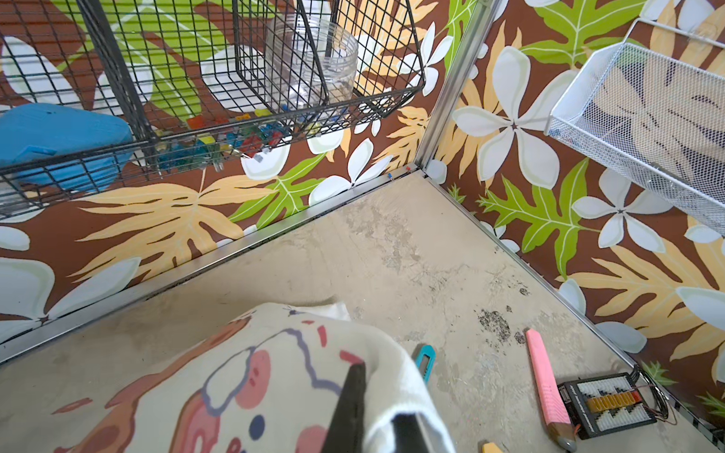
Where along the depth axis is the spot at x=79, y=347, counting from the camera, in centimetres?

~38.5 centimetres

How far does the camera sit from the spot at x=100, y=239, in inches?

~15.1 inches

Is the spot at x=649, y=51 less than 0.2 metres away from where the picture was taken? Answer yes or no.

No

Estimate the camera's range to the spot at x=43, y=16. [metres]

~0.228 metres

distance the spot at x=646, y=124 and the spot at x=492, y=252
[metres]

~0.314 metres

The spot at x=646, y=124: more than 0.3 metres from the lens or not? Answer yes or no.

Yes

